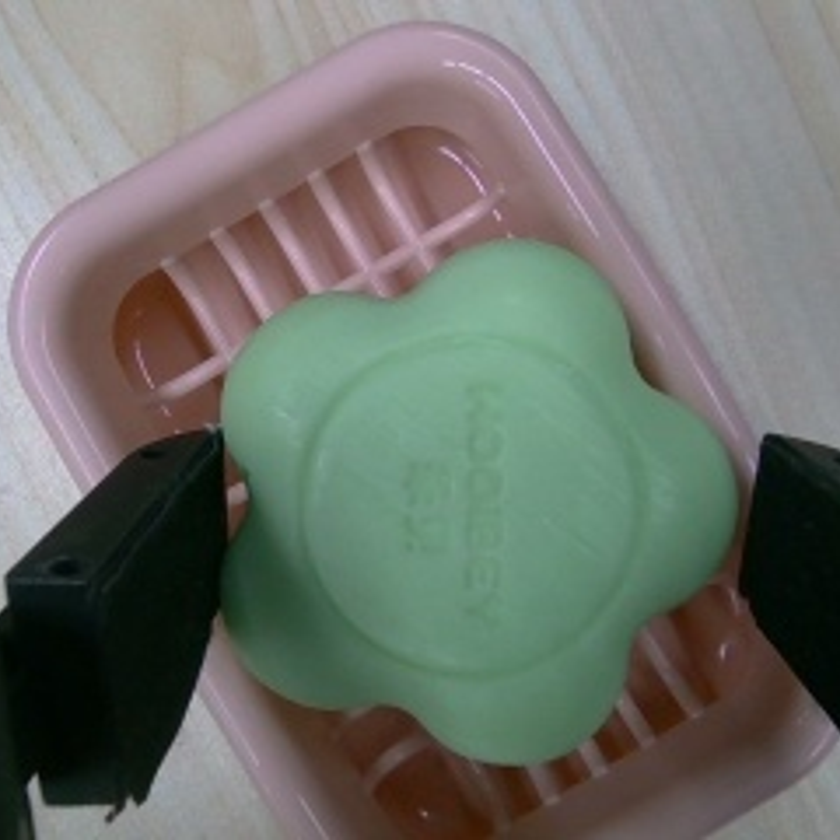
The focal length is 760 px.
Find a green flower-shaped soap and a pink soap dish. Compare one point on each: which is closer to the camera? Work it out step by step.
Green flower-shaped soap: at (477, 509), depth ≈ 8.5 cm
Pink soap dish: at (92, 264), depth ≈ 10.5 cm
Comparison: 8.5 < 10.5
Closer: green flower-shaped soap
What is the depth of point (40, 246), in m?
0.104
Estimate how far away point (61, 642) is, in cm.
6.1
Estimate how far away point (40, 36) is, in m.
0.139
